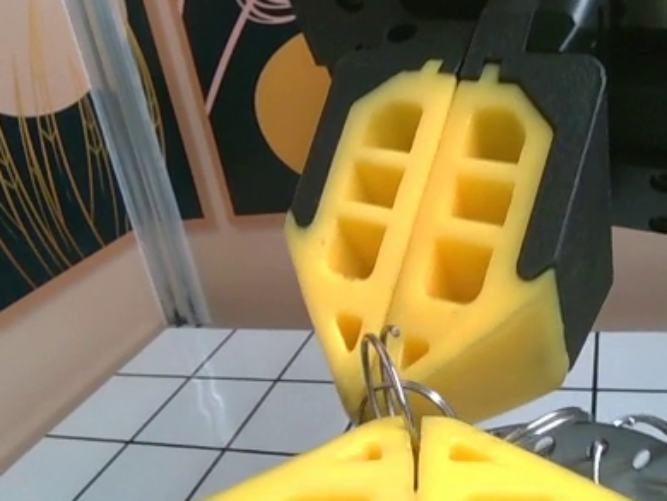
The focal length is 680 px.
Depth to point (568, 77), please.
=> About 4.4 in.
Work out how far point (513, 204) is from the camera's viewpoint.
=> About 4.3 in.
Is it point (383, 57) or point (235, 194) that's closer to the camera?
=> Point (383, 57).
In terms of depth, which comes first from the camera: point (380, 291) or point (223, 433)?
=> Point (380, 291).
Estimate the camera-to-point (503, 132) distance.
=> About 4.6 in.
